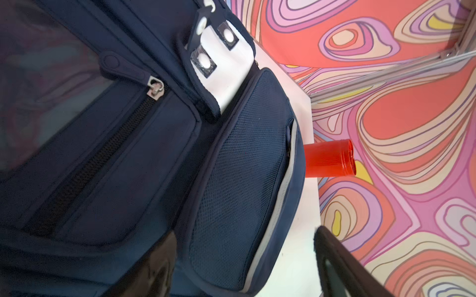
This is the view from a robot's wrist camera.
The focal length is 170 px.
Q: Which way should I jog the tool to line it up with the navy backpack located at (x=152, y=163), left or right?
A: For the navy backpack located at (x=152, y=163), it's left.
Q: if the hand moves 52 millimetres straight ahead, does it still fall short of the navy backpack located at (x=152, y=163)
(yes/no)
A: No.
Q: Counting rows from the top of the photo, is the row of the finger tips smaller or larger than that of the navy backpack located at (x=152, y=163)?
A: The row number is larger for the finger tips.
